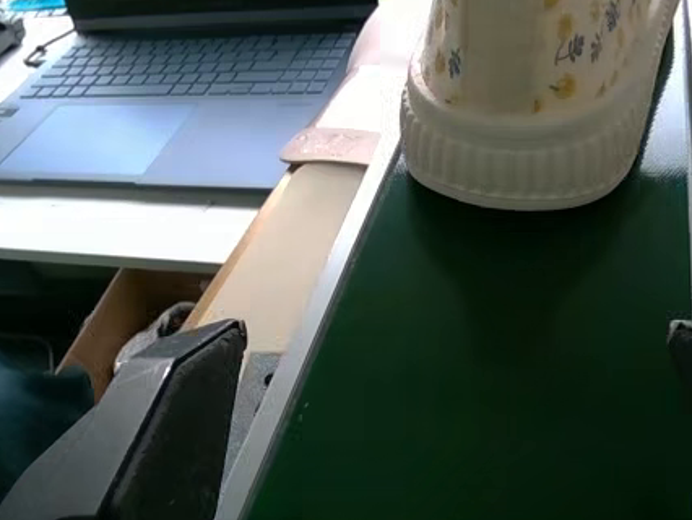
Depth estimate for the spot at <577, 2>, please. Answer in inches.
6.6
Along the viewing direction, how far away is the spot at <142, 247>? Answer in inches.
16.4
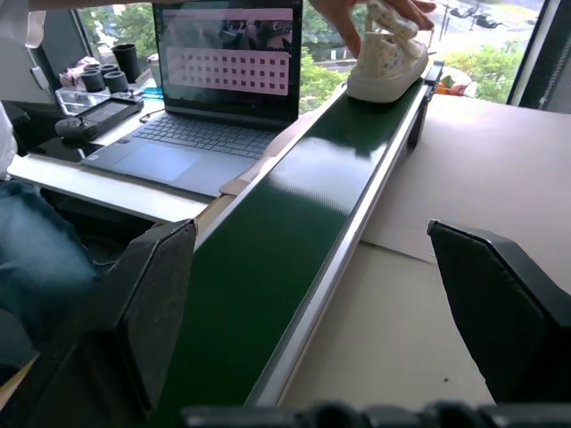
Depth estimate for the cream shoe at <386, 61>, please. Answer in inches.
15.1
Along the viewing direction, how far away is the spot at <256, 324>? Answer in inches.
6.9
